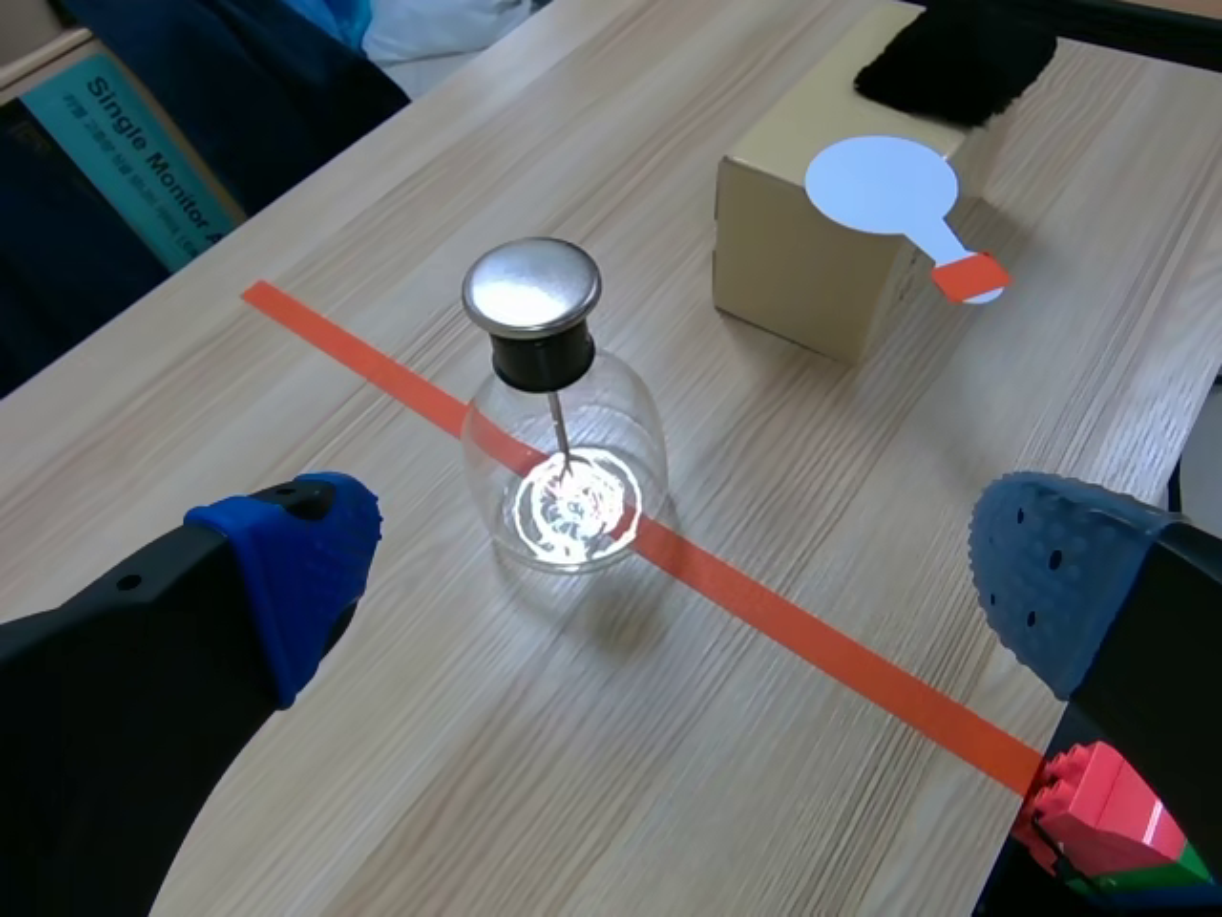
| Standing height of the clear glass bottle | 15.4 cm |
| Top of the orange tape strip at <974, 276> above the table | 10.4 cm |
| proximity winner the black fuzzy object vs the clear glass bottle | the clear glass bottle |
